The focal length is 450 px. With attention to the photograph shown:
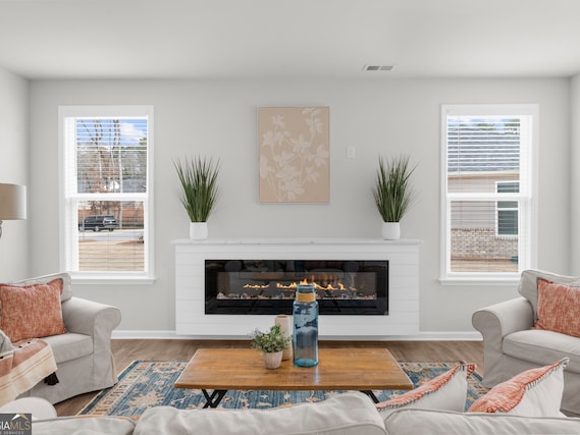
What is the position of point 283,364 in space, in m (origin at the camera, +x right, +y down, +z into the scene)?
(-0.04, 0.85, 2.60)

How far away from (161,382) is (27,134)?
3029 millimetres

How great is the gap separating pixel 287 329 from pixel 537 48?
3.19 m

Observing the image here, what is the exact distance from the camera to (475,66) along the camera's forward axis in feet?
14.0

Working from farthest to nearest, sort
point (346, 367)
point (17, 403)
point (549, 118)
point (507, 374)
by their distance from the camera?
1. point (549, 118)
2. point (507, 374)
3. point (346, 367)
4. point (17, 403)

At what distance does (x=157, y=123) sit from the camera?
4.68 metres

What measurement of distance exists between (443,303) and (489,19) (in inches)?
108

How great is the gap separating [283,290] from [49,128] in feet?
9.82

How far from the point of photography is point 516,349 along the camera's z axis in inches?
120

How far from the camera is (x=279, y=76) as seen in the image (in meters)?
4.59

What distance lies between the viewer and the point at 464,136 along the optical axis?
4.69 metres

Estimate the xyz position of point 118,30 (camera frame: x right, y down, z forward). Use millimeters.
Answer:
(-1297, -1420, 3388)

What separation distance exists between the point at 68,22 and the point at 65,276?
1926mm

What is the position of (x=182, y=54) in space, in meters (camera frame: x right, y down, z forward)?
(-0.94, -1.44, 3.94)

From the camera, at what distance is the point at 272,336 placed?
2.49 m

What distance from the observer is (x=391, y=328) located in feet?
14.5

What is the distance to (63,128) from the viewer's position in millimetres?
4725

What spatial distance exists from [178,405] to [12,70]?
11.9ft

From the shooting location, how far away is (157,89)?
468cm

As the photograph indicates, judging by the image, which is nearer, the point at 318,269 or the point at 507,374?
the point at 507,374

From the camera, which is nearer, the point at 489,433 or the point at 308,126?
the point at 489,433

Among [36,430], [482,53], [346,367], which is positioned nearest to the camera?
[36,430]

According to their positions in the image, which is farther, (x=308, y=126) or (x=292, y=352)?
(x=308, y=126)
